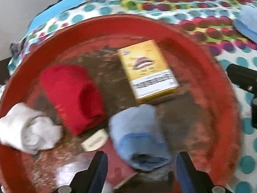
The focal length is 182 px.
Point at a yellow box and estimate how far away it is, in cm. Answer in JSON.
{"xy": [147, 72], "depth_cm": 21.6}
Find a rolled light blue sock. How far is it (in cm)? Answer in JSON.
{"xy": [139, 139], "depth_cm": 16.3}
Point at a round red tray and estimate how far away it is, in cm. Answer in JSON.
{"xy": [221, 92], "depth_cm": 20.7}
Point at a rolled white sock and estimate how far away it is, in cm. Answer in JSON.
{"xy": [26, 130], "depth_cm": 18.1}
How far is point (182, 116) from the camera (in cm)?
22.1
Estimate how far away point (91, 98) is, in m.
0.19
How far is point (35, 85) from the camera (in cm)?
25.5
